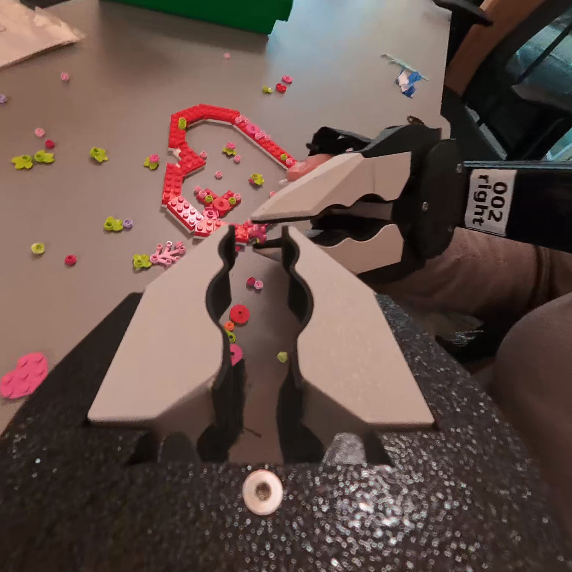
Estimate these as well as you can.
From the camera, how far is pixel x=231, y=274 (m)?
The z-distance from the camera to pixel x=231, y=274 is 0.282 metres.
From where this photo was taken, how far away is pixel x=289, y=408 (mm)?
Pixel x=289, y=408 is at a depth of 246 millimetres.
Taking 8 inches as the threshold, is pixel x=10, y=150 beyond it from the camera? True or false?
true
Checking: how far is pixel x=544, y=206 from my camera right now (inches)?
Measured from the camera, pixel x=544, y=206 is 7.3 inches away.
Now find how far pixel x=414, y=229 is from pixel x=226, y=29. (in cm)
The vector from pixel x=226, y=29 to pixel x=414, y=229 has a length of 50.1 centimetres.
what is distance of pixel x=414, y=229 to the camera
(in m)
The z-distance from the camera to pixel x=414, y=229 is 0.208 metres.
